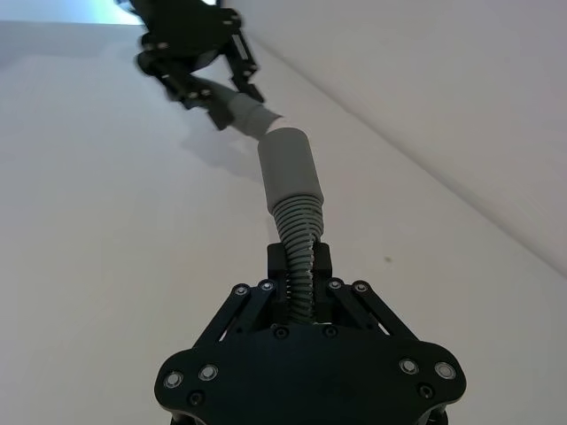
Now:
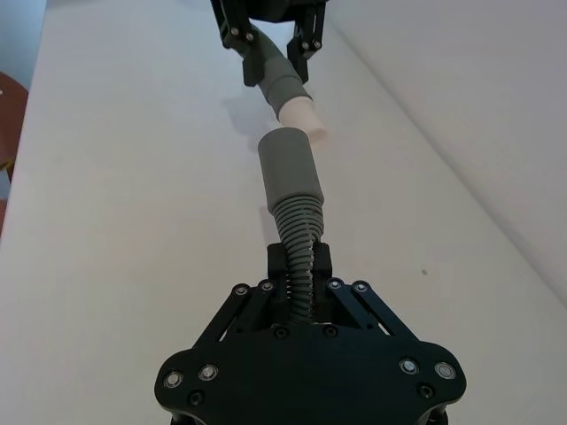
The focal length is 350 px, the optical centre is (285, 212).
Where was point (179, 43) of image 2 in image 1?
[87, 100]
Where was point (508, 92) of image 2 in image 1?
[419, 70]
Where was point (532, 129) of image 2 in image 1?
[450, 100]
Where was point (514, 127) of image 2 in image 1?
[434, 102]
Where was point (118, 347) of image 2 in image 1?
out of view
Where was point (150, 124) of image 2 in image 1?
[71, 195]
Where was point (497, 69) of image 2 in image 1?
[404, 50]
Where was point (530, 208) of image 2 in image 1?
[468, 174]
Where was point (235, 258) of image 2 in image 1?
[188, 314]
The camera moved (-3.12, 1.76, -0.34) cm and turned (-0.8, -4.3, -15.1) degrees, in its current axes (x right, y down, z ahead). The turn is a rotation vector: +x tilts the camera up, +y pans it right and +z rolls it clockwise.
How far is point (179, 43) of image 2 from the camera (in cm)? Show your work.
Same point in image 1: (87, 100)
Lens distortion: small
Corrected for the turn = (87, 100) rotated by (0.8, 4.3, 15.1) degrees = (154, 56)
Parallax in x = 154 - 179 = -25 px
Pixels from centre = 154 - 285 = -131 px
Depth = (focal length · move right - pixels from centre · move ahead) / parallax = (350 · (-3.12) - (-131) · (-0.34)) / (-25) = (-1092 - 44.54) / (-25) = -1136.54 / (-25) = 45.5 cm
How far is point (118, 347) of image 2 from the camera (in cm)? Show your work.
Same point in image 1: out of view, so can't triangulate
Estimated depth ≈ 21.0 cm
